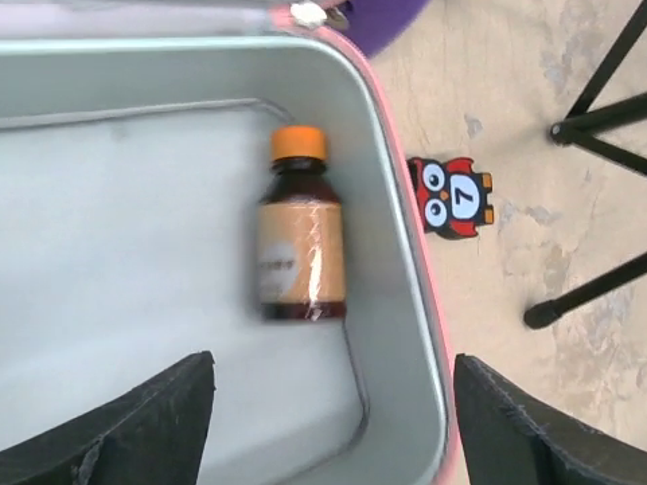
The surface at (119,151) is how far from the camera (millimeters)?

264

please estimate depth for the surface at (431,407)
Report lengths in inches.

9.8

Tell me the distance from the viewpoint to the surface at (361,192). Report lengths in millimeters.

267

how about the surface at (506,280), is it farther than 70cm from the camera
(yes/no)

no

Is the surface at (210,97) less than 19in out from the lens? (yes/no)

yes

